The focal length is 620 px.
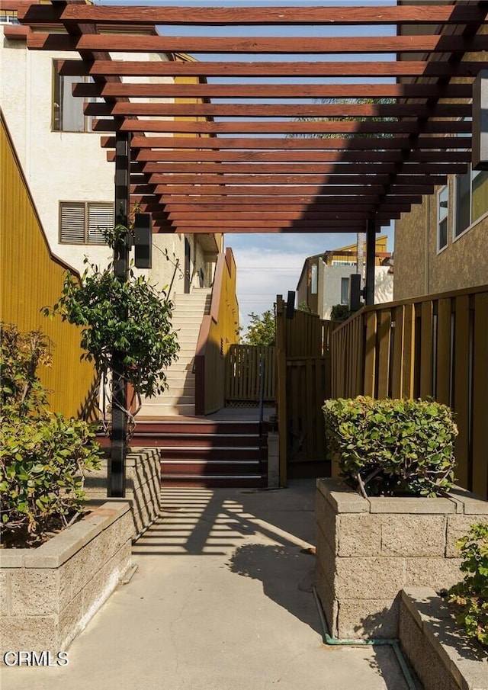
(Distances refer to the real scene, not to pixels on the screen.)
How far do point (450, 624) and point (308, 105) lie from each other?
4112mm

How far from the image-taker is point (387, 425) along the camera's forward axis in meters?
3.76

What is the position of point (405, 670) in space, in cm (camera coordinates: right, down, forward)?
(85, 171, 325)

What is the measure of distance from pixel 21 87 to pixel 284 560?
11.4 m

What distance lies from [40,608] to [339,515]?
173cm

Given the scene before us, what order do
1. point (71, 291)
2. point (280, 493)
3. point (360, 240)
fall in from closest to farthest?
point (71, 291)
point (280, 493)
point (360, 240)

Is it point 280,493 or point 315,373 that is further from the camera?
point 315,373

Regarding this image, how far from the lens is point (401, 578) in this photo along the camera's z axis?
142 inches

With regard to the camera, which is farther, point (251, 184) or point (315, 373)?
point (315, 373)

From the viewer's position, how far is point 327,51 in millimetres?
4301

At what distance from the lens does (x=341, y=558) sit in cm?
362

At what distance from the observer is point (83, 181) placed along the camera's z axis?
1288cm

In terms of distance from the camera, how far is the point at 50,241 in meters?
13.0

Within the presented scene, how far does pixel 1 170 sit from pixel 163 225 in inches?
104

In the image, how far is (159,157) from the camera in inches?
246

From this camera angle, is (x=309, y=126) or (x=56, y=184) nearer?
(x=309, y=126)

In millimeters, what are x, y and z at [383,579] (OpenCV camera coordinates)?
(817, 1371, 3609)

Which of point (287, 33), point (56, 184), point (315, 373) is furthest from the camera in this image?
point (56, 184)

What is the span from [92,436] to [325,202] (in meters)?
4.23

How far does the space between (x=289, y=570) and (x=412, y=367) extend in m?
1.97

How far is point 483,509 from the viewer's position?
11.6 ft

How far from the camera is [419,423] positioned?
12.3 ft

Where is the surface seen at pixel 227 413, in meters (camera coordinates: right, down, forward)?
(-0.34, 1.43, 12.88)
